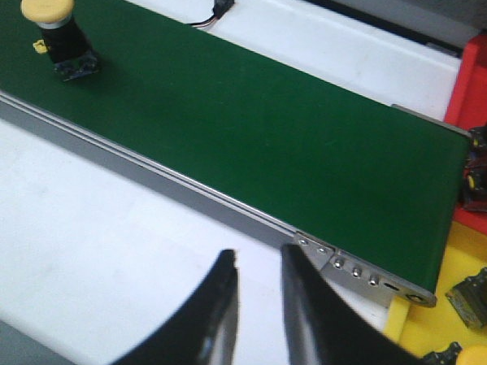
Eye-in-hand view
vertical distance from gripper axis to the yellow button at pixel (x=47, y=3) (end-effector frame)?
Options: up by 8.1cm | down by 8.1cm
up by 8.1cm
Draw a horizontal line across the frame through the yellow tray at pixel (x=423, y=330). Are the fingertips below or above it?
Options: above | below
above
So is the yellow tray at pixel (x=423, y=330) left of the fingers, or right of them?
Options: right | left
right
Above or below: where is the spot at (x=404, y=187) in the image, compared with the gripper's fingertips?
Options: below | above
above
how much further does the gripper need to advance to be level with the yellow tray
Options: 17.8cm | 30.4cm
17.8cm
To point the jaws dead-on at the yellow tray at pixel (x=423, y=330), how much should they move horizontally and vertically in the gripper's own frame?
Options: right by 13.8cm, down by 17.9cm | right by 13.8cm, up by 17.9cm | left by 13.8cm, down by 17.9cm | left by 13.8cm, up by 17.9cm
right by 13.8cm, down by 17.9cm
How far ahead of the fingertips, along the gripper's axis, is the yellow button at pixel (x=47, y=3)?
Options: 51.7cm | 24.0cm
24.0cm
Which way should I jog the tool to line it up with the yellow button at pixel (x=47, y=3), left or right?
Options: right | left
left
